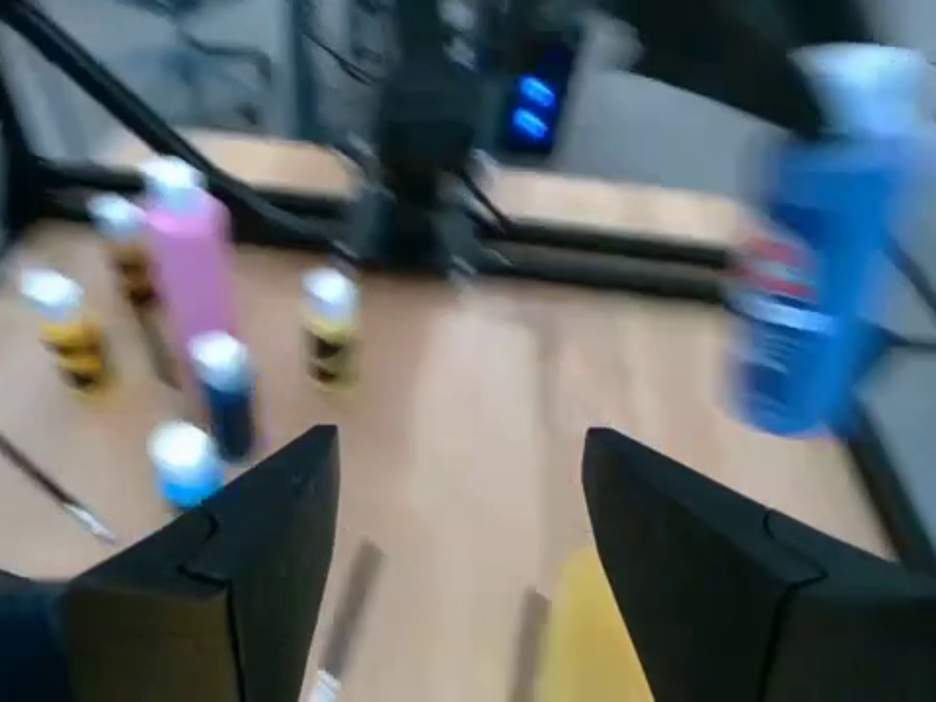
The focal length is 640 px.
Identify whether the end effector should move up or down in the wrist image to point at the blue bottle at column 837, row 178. up
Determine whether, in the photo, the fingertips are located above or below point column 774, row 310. below
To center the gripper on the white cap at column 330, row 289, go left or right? left
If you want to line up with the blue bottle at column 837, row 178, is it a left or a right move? right
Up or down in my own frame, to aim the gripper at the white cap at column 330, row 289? down
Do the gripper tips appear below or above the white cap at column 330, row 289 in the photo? below
